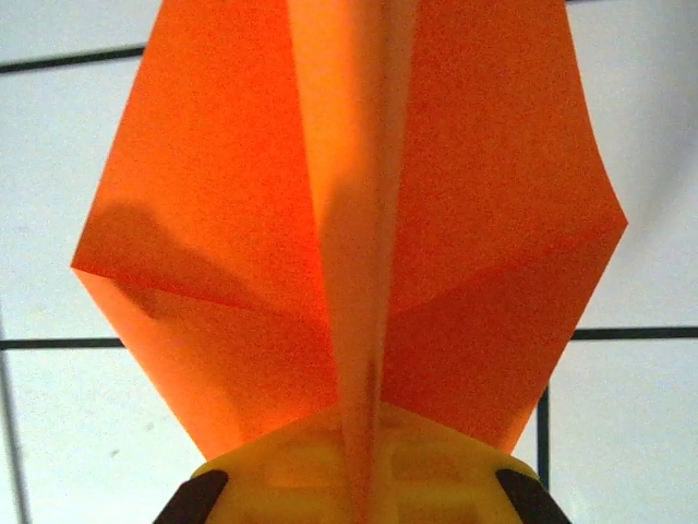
Input: how far away is pixel 637,416 from the camera in this shot
A. 134 millimetres B. 68 millimetres
Output: A. 134 millimetres
Input: how far away is pixel 549,435 from the camera in this shot
A. 139 millimetres B. 242 millimetres C. 79 millimetres D. 45 millimetres
Output: A. 139 millimetres
Input: how far away is pixel 677,472 from the camera in this shot
A. 83 millimetres B. 216 millimetres C. 134 millimetres D. 347 millimetres
Output: C. 134 millimetres
